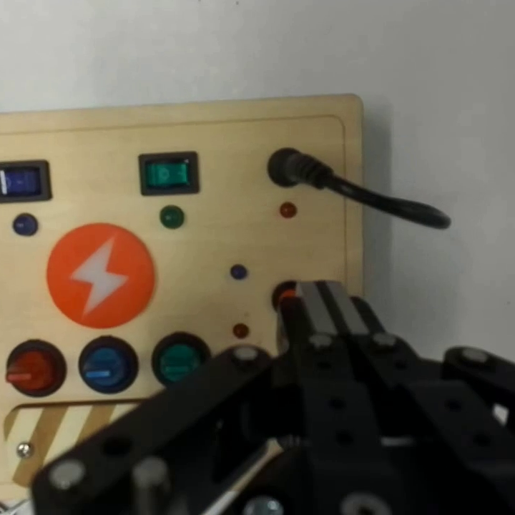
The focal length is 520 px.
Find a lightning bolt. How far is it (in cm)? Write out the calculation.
Pixel: (104, 281)
Opposite edges: (85, 260), (112, 292)
Apparent span = √((112 - 85)² + (292 - 260)²) = 42 px
Real span ≈ 1.6 cm
Depth = focal length · real span / apparent span = 520 · 1.6 / 42 = 19.8 cm
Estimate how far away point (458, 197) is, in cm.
21.3
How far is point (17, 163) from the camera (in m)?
0.20
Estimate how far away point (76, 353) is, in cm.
20.9
